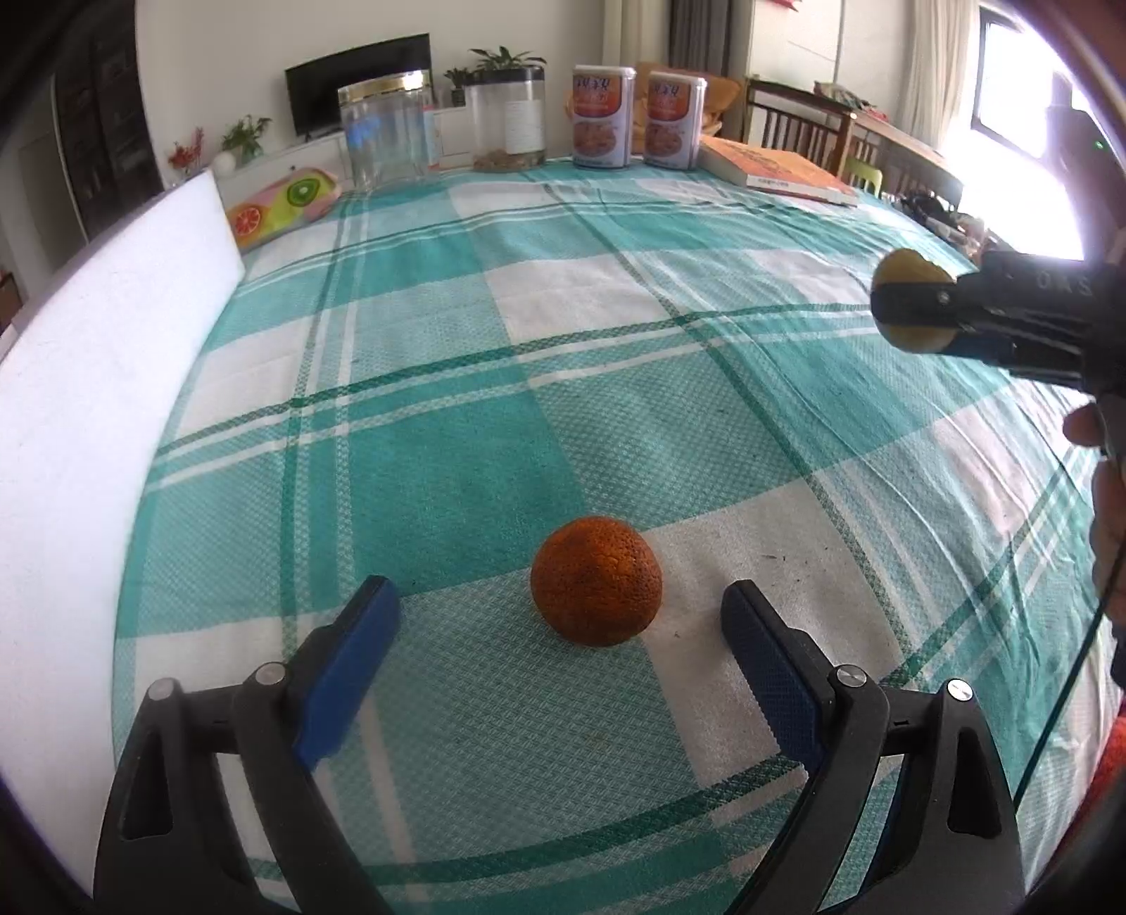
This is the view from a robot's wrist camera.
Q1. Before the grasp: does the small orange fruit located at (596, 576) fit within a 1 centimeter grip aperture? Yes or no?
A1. No

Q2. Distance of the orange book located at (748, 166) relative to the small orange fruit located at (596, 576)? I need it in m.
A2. 0.492

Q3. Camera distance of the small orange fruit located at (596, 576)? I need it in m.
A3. 0.093

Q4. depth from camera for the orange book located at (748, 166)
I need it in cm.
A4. 36.4

